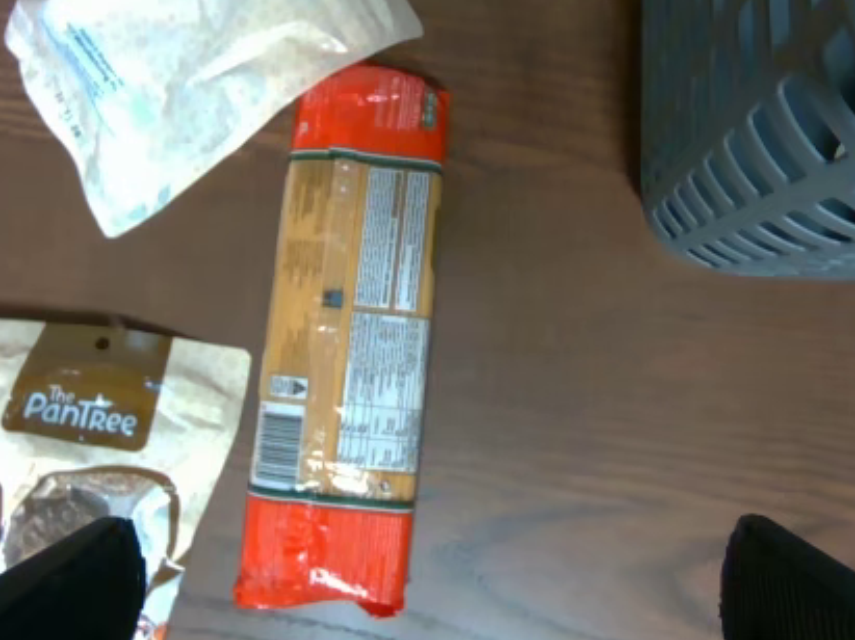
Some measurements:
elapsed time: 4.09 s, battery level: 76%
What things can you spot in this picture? I can see a long red and golden food packet, a pouch labelled The PanTree, a whitish plastic packet, a grey slotted basket, and two black gripper fingers on a wooden surface.
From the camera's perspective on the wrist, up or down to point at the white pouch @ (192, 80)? up
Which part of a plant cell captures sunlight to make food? The chloroplast
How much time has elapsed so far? The elapsed time is 4.09 s.
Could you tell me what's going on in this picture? A gripper is held over a dark wooden surface where several food packages lie near a plastic basket.
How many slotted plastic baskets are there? There is one slotted plastic basket.
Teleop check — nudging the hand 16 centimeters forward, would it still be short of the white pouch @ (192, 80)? yes
